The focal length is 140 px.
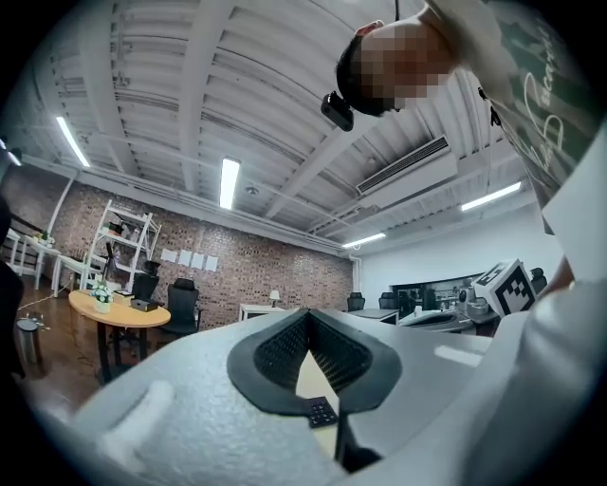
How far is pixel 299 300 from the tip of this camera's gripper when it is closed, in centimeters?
378.1

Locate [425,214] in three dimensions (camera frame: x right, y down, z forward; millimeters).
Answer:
(3062, -621, 3043)

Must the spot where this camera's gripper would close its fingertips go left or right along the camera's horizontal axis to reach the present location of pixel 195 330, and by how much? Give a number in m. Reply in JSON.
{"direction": "left", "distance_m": 1.511}

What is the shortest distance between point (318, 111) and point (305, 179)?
91.8cm

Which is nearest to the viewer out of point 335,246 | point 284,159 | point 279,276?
point 284,159

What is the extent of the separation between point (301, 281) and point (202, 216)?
2.84m

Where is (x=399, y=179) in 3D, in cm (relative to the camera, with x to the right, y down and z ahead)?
(131.0, -83.2, 172.1)

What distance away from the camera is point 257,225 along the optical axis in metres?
3.24

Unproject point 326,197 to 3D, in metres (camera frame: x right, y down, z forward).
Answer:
(0.413, -0.835, 2.820)

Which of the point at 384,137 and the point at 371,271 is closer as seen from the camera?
the point at 384,137

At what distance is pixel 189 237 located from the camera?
97.13 inches

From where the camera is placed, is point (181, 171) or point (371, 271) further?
point (371, 271)

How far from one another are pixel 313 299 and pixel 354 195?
2.89m

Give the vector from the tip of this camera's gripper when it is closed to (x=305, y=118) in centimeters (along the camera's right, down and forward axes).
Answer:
(-1.3, -145.4, 125.9)

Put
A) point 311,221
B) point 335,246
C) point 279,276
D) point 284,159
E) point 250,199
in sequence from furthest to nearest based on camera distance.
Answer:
point 335,246, point 311,221, point 279,276, point 250,199, point 284,159

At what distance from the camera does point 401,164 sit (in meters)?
1.53

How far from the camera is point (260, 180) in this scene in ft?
8.03

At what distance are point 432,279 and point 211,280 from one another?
5.24m

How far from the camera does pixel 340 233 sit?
14.354 ft

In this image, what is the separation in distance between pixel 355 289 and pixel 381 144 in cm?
443.2

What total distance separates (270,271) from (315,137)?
9.445ft

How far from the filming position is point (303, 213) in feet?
11.12

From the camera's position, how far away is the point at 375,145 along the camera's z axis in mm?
1615

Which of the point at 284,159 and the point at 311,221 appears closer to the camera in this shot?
the point at 284,159

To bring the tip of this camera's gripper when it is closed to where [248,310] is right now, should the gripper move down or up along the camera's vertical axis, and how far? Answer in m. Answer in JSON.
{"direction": "down", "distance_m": 1.225}

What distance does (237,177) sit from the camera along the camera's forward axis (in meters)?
1.56

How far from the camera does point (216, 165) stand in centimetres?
206.3
